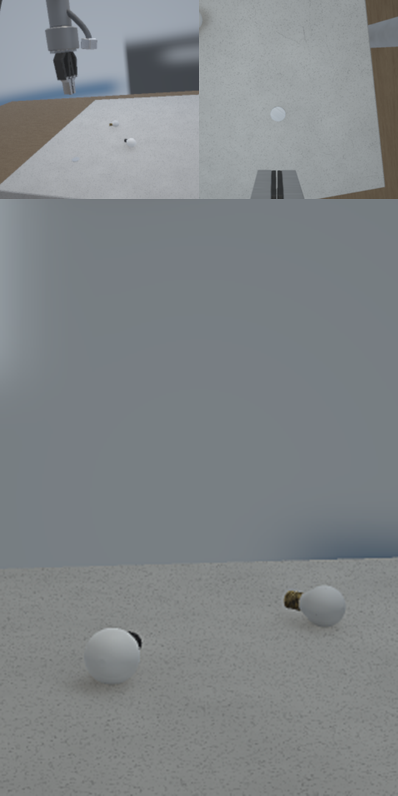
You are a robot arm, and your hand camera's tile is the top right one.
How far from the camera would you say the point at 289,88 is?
305 millimetres

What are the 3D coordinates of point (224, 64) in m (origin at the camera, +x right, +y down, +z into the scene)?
(-0.106, -0.050, 0.287)

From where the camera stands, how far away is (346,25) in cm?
29.5

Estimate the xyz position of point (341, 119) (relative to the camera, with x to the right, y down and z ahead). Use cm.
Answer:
(6.5, 2.9, 32.5)

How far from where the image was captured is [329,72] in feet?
1.00

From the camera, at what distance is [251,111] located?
306 millimetres

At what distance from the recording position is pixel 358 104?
12.68 inches

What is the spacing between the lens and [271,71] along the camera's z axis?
0.973 ft

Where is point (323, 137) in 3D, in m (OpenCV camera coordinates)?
(0.037, 0.059, 0.328)

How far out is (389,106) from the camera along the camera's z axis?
1.30 meters

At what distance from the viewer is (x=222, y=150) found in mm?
315

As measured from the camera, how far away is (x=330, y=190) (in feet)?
1.15
